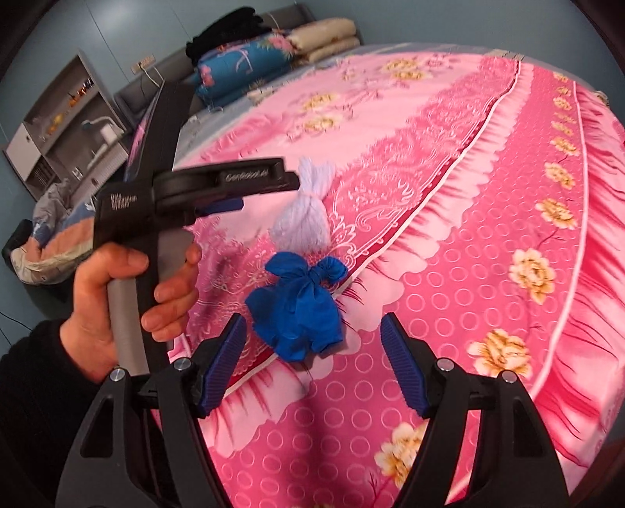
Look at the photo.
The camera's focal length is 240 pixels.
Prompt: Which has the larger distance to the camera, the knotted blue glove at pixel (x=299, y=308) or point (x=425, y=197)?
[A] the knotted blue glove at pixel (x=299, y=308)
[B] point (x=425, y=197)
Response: [B]

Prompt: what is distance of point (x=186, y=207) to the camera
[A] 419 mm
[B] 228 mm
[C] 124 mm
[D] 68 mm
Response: [C]

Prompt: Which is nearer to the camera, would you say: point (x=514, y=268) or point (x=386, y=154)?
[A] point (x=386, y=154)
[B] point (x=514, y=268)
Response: [B]

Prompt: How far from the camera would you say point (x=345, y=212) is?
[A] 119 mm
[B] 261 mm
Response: [B]

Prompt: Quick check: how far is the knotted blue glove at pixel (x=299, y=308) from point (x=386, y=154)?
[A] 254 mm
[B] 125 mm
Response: [A]

